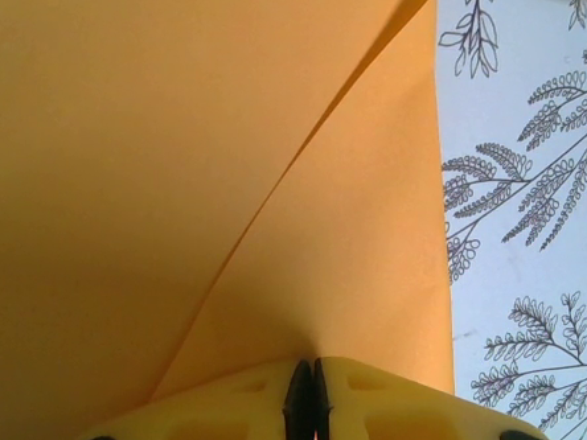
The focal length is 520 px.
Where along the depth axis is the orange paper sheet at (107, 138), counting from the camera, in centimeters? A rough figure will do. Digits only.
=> 7
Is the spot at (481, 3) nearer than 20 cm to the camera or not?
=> Yes
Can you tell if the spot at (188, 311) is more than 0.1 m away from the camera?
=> No
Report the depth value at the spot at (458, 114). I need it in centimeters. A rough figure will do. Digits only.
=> 10
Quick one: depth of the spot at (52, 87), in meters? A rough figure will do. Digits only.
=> 0.06
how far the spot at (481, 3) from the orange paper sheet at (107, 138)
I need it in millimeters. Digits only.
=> 70
